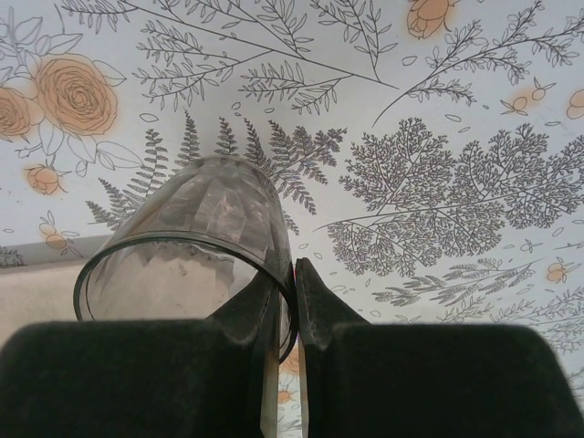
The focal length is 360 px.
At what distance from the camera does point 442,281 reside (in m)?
0.244

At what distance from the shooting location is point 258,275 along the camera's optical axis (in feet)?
0.380

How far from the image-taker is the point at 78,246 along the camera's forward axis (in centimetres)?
22.9

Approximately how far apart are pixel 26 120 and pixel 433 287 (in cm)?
26.4

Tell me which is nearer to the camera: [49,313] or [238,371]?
[238,371]

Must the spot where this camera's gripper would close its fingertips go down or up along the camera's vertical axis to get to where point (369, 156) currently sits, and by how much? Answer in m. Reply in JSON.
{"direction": "up", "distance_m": 0.053}

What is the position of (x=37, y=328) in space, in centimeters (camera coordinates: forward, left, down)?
(3.4, 2.5, 1.1)

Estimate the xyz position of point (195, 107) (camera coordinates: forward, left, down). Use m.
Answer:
(0.182, 0.050, -0.056)

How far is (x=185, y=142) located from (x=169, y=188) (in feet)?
0.179

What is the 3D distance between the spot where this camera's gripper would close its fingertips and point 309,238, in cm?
7.7

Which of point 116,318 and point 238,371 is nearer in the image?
point 238,371

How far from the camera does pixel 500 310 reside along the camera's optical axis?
0.850ft

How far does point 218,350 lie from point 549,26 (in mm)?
202

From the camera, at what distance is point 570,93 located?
0.584 ft

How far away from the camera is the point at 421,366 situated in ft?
0.105

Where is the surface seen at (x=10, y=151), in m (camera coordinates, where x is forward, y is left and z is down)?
(0.195, 0.156, -0.037)

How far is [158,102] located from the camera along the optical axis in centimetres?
18.1

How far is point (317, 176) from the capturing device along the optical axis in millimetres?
203

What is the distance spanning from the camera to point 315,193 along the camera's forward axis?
0.209 meters

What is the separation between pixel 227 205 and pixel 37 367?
103 mm

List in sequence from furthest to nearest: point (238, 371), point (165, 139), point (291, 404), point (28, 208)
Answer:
point (291, 404) → point (28, 208) → point (165, 139) → point (238, 371)

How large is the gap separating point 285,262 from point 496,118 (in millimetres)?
139

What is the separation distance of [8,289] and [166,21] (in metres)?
0.214

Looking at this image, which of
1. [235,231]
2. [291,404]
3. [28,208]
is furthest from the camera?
[291,404]

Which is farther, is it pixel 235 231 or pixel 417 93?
pixel 417 93

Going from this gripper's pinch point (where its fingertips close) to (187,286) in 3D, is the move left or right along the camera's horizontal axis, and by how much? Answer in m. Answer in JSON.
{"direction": "left", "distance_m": 0.047}

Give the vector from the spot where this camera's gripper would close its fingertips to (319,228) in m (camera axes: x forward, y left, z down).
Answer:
(0.072, -0.018, -0.012)
